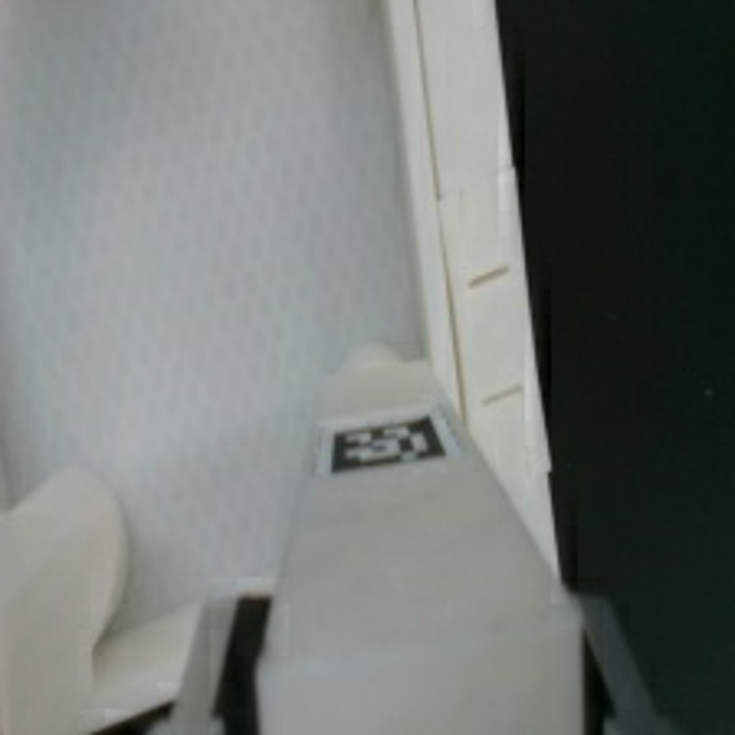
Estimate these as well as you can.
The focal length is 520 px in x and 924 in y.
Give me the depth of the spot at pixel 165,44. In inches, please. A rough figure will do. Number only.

7

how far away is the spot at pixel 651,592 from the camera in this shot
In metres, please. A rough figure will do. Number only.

0.19

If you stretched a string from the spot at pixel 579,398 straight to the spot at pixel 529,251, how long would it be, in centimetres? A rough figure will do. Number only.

3

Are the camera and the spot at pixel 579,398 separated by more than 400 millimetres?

nope

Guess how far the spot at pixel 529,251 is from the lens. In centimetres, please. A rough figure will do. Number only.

17

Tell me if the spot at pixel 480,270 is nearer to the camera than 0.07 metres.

nope

